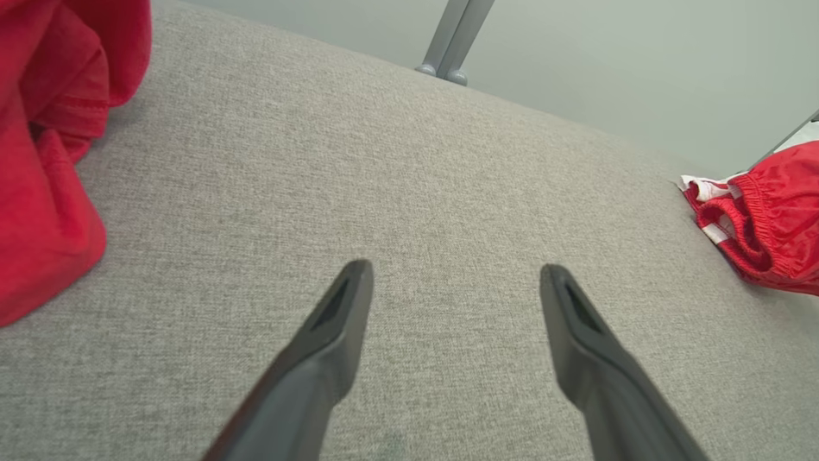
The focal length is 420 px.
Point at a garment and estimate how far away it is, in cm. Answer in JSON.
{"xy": [802, 244], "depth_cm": 33.9}
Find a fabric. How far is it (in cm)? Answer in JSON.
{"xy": [23, 31], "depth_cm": 11.3}
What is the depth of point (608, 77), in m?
0.728
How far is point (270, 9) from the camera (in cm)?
51.4
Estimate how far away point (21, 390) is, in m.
0.113
